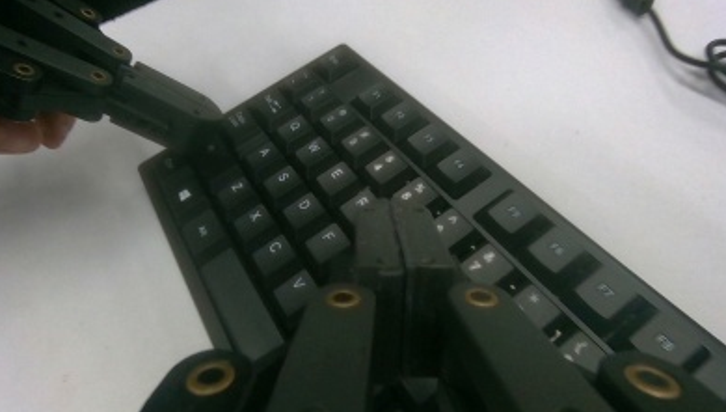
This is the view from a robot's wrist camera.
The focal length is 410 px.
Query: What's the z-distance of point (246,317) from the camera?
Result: 14.4 cm
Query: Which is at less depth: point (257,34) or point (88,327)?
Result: Point (88,327)
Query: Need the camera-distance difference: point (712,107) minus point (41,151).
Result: -4.9 cm
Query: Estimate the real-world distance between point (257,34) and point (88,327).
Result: 20.4 cm
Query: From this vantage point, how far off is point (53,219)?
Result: 20.7 cm
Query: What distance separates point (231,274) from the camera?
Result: 15.4 cm
